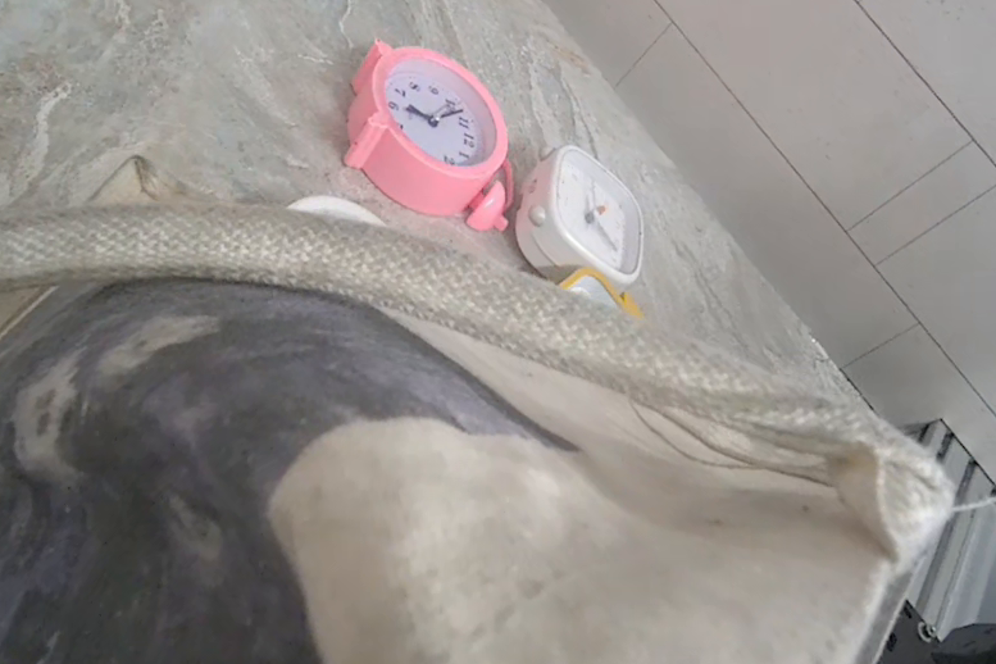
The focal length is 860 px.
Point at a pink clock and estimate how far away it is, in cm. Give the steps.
Location: (427, 136)
Edges: (348, 122), (506, 148)
Apparent size = sqrt((506 - 348)**2 + (148 - 122)**2) = 160 px
Actual size ~ 11.0 cm
Distance from the camera = focal length * actual size / apparent size = 860 * 11.0 / 160 = 59.1 cm
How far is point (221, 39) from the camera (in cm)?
54.7
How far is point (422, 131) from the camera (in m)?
0.586
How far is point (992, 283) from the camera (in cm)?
68.5
